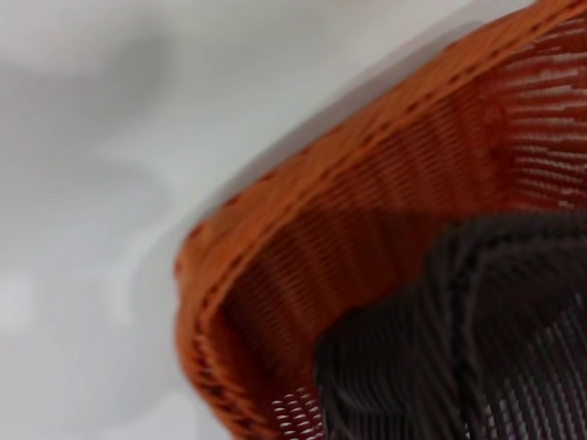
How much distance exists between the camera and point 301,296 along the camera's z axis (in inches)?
13.29

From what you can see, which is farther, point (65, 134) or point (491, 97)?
point (491, 97)

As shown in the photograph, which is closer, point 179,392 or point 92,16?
point 92,16

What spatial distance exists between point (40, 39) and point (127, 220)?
91 millimetres

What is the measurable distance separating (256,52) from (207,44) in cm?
2.7

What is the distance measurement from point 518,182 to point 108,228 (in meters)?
0.278

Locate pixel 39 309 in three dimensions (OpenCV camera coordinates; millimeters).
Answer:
(-126, 43, 271)

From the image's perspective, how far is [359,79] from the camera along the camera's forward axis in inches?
12.83

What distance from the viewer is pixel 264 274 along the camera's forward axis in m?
0.319

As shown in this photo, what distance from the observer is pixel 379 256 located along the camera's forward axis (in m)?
0.361

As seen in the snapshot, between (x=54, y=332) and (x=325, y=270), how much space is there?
153 millimetres

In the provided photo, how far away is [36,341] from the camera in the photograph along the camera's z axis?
276mm

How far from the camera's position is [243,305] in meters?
0.318

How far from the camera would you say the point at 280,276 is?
1.066ft

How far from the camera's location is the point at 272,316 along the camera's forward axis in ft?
1.085

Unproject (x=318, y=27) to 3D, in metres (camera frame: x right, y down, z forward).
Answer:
(0.010, -0.104, 0.301)

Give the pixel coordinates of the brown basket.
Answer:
(459, 367)
